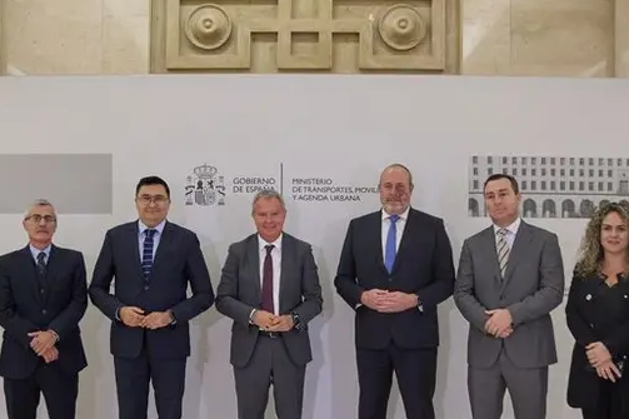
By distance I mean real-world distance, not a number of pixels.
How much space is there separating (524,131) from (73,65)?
3.54m

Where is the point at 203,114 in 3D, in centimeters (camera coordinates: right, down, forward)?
(-71, -60, 451)

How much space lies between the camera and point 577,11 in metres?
5.70

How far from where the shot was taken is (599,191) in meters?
4.50

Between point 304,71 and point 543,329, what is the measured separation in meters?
3.09

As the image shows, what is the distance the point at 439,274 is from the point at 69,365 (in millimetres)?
2110

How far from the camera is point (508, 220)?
3.78 m

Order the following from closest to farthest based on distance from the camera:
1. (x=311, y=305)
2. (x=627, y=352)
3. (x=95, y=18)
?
1. (x=627, y=352)
2. (x=311, y=305)
3. (x=95, y=18)

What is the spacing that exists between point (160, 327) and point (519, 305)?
6.20 ft

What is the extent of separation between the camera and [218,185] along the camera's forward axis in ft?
14.7

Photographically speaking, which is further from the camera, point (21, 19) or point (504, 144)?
point (21, 19)

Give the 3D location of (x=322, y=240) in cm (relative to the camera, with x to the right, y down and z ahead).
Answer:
(5, 20, 446)

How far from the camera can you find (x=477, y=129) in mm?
4507

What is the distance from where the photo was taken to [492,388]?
146 inches

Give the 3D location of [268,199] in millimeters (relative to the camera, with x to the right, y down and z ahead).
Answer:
(-262, -53, 3973)

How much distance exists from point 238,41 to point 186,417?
3003mm

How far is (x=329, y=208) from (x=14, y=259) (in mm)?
1874

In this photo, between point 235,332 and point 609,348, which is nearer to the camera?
point 609,348

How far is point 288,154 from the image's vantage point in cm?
449

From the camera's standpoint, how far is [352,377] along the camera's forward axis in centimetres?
441

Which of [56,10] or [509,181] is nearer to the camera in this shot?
[509,181]

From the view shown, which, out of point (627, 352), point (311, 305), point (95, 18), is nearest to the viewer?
point (627, 352)

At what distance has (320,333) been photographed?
4.43 meters
